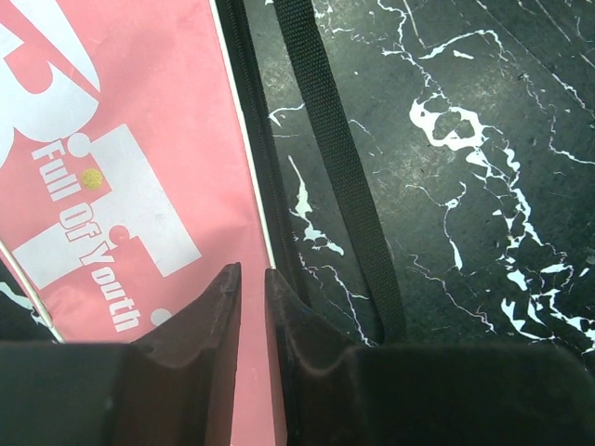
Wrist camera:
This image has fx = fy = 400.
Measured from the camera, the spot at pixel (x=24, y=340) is 0.246 meters away.
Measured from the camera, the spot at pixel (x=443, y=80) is 0.220 meters away.
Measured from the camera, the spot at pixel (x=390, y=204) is 0.233 meters away.
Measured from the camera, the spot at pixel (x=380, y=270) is 0.241 meters away.
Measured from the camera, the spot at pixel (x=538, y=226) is 0.238 meters away.
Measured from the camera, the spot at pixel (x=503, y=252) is 0.241 meters away.
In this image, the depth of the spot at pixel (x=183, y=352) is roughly 0.070 meters.
